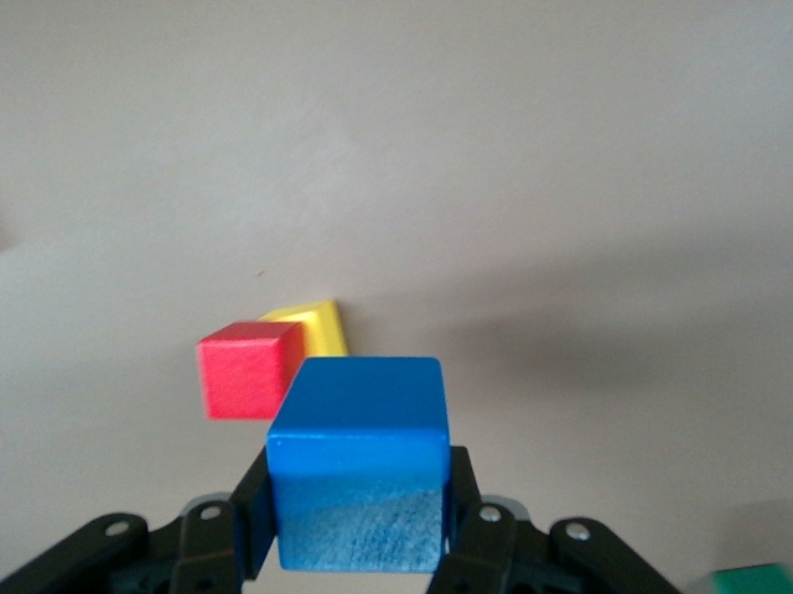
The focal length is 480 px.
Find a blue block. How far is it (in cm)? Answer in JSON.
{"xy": [357, 433], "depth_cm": 13.4}
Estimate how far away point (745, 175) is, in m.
0.316
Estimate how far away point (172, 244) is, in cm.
36.6
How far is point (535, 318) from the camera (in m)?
0.348
